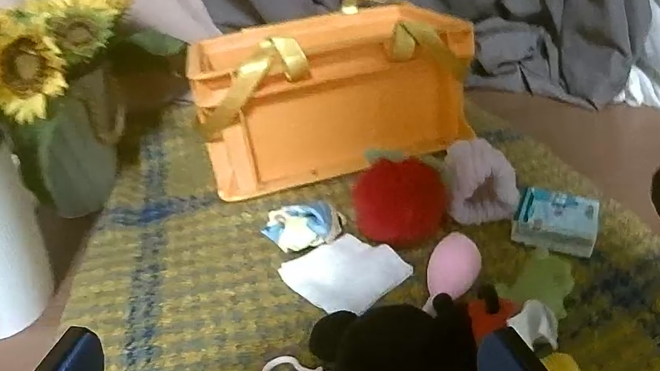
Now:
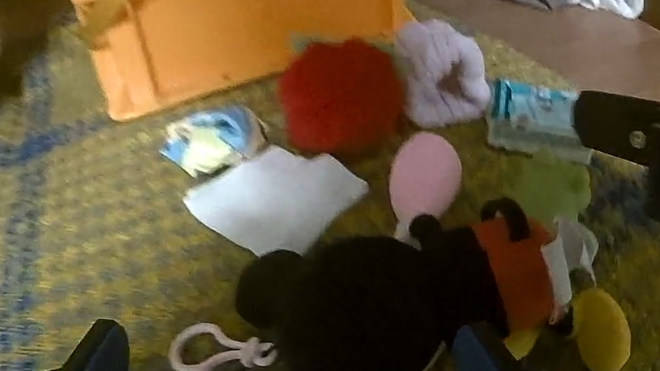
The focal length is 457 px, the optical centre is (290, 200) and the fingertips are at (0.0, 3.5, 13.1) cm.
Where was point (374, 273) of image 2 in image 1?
[401, 329]
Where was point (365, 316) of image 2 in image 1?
[391, 354]
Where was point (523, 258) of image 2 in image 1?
[494, 325]
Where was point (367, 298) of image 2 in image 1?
[393, 343]
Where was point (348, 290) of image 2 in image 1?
[382, 337]
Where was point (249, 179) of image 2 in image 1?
[327, 258]
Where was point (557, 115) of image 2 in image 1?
[565, 218]
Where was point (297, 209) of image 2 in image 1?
[360, 283]
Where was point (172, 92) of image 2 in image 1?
[271, 182]
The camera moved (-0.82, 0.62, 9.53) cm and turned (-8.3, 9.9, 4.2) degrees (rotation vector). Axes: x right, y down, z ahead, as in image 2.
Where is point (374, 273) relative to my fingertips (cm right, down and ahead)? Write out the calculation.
Match in image 1: (401, 329)
Lens distortion: too large to triangulate
Depth by eye ≈ 15.2 cm
Right of the camera = (x - centre x) × depth / focal length = (374 - 290) × 15.2 / 457 = 2.8 cm
Down from the camera = (y - centre y) × depth / focal length = (273 - 200) × 15.2 / 457 = 2.4 cm
From the fingertips = (right, down, depth) - fingertips = (2.8, 2.4, 15.2) - (0.0, 3.5, 13.1) = (2.8, -1.1, 2.1) cm
Would closing now pinch that exact spot? no
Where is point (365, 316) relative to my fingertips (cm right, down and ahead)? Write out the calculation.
Match in image 1: (391, 354)
Lens distortion: too large to triangulate
Depth by eye ≈ 14.6 cm
Right of the camera = (x - centre x) × depth / focal length = (365 - 290) × 14.6 / 457 = 2.4 cm
Down from the camera = (y - centre y) × depth / focal length = (316 - 200) × 14.6 / 457 = 3.7 cm
From the fingertips = (right, down, depth) - fingertips = (2.4, 3.7, 14.6) - (0.0, 3.5, 13.1) = (2.4, 0.2, 1.5) cm
Would closing now pinch that exact spot? maybe
